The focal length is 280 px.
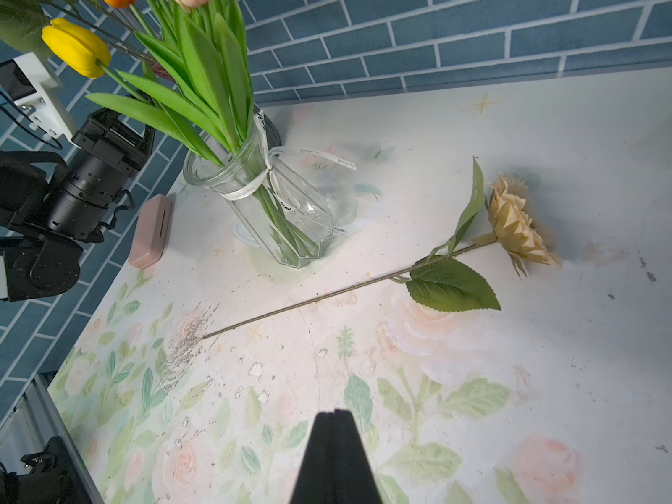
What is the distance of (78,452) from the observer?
0.445 m

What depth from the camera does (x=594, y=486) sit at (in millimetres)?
209

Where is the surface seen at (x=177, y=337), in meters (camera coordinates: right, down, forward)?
(-0.265, 0.134, 0.459)

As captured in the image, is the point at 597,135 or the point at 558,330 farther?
the point at 597,135

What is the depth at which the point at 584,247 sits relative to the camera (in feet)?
0.916

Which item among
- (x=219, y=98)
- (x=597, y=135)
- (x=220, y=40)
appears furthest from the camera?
(x=597, y=135)

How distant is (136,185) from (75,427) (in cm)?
48.2

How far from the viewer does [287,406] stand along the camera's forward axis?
33.1 cm

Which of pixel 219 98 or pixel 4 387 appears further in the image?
pixel 4 387

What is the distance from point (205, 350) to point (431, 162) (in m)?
0.418

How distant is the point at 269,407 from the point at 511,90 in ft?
1.625

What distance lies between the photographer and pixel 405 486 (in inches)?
9.97

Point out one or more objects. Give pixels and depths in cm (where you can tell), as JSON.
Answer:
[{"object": "flat pink case", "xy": [150, 230], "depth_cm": 58.6}, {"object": "clear vase", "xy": [286, 214]}]

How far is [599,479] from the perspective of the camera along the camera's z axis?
210 millimetres

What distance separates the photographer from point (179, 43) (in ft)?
0.694

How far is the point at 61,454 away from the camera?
44.9cm

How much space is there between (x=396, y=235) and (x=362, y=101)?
0.899 ft

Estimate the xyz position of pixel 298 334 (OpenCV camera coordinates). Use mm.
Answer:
(-49, 101, 366)
